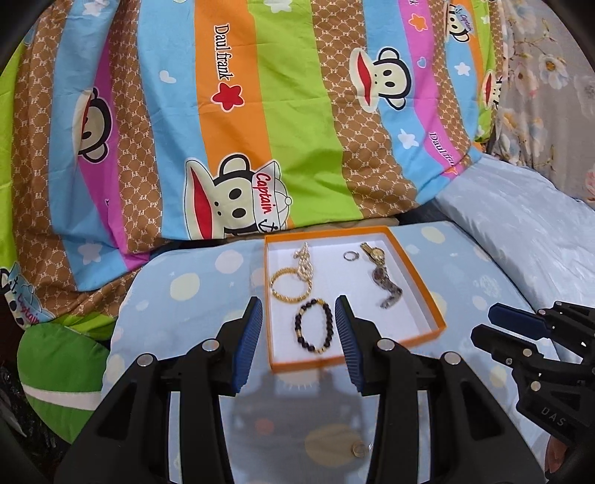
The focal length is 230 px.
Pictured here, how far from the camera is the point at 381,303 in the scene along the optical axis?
28.1cm

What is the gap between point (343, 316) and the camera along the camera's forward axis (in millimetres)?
104

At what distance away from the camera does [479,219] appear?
1.210 feet

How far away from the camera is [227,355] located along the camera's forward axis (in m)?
0.075

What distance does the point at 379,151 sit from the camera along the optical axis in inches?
18.67

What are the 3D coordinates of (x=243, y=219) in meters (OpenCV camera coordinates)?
(-0.101, -0.043, 0.420)

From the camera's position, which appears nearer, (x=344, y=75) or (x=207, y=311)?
(x=207, y=311)

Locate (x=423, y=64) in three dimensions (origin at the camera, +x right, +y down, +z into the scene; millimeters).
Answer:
(375, -526, 448)

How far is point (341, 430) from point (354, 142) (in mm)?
502

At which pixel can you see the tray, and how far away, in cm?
(420,283), 27.8 cm

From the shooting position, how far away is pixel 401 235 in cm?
39.8

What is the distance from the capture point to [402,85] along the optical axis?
0.465 metres

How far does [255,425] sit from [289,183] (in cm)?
41.7

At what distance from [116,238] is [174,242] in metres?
0.154

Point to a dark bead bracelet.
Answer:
(314, 326)

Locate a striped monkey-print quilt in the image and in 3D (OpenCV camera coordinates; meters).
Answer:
(231, 123), at (-0.130, -0.233, 0.392)

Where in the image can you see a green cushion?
(63, 372)

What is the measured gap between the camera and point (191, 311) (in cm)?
28.3

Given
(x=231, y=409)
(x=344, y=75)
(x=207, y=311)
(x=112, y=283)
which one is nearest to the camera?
(x=231, y=409)

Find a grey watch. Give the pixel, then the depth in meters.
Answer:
(388, 286), 0.301 meters

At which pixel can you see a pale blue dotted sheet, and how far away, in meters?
(193,298), 0.300 meters

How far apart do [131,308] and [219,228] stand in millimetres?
226

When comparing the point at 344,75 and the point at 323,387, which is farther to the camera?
the point at 344,75
